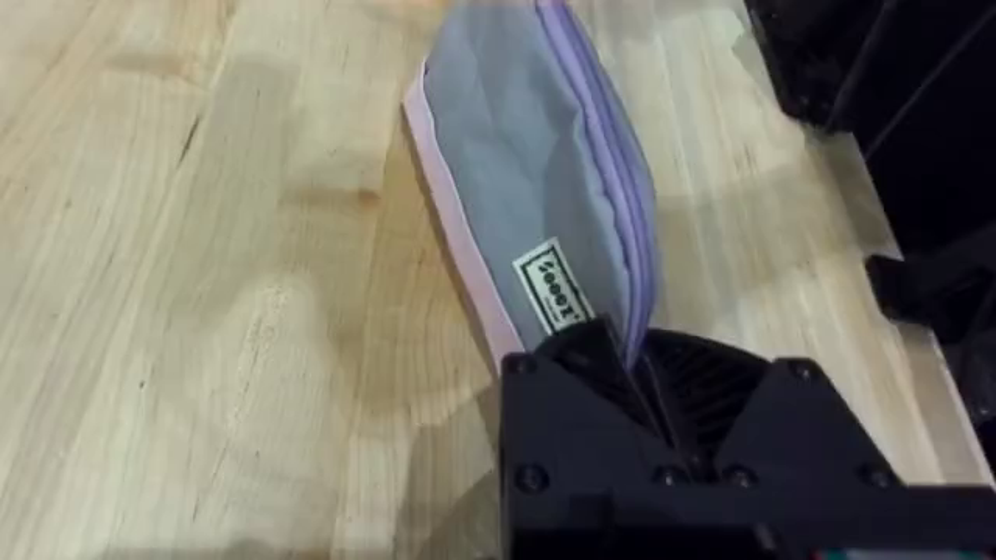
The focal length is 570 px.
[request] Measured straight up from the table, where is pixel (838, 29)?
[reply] ~2.3 centimetres
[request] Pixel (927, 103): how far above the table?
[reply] ~4.0 centimetres
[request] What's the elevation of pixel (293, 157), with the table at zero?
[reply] ~0.0 centimetres
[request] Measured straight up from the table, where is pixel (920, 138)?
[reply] ~2.4 centimetres
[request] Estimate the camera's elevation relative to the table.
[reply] ~24.0 centimetres
